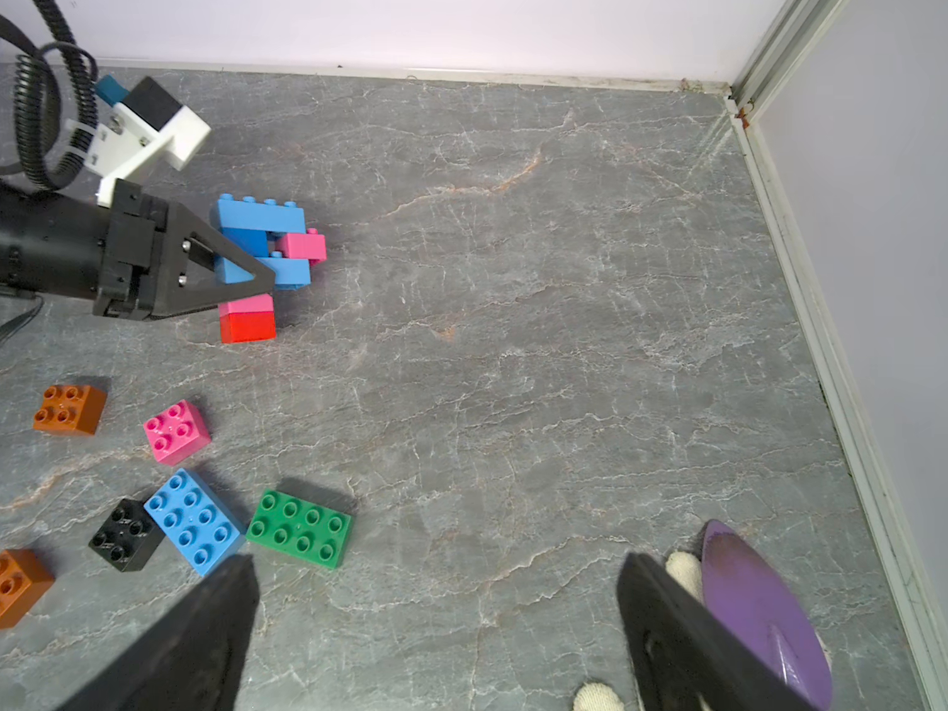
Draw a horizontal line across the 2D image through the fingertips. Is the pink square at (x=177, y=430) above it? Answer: Yes
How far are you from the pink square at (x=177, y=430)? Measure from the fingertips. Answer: 279 mm
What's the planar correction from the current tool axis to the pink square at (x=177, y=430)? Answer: Left by 187 mm, down by 101 mm
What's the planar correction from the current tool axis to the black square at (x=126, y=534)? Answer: Left by 207 mm, down by 145 mm
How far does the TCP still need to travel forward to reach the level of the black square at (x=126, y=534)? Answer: 134 mm
